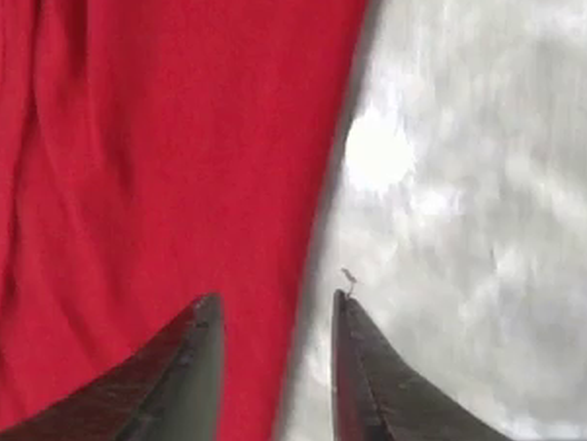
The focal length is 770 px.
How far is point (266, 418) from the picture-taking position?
26.5cm

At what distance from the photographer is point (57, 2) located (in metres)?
0.257

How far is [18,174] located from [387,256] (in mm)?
149

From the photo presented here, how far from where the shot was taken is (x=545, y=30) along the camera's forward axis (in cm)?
19.6

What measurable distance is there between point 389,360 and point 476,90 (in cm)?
12.0

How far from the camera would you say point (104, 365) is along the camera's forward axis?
0.973ft

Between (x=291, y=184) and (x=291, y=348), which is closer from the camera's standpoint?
(x=291, y=184)

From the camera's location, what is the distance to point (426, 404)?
9.2 cm

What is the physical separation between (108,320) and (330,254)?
9.7 cm

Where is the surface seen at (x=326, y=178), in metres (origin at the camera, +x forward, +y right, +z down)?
(0.237, 0.010, -0.013)

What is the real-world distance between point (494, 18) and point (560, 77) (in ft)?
0.076

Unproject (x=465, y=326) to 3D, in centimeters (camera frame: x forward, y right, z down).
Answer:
(22.7, 5.1, 3.2)

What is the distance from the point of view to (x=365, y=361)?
4.20 inches

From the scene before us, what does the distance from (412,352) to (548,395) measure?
0.138ft

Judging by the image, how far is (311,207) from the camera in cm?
23.6

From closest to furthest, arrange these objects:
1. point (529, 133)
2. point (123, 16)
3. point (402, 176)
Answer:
point (529, 133)
point (402, 176)
point (123, 16)

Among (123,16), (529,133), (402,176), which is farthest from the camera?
(123,16)

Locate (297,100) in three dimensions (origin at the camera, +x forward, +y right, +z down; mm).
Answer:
(226, 1, -35)

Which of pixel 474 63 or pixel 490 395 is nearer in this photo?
pixel 474 63

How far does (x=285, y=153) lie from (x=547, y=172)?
76 millimetres

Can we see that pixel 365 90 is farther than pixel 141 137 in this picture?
No

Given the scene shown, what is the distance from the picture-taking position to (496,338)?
0.224 m

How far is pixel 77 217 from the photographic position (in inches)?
11.07
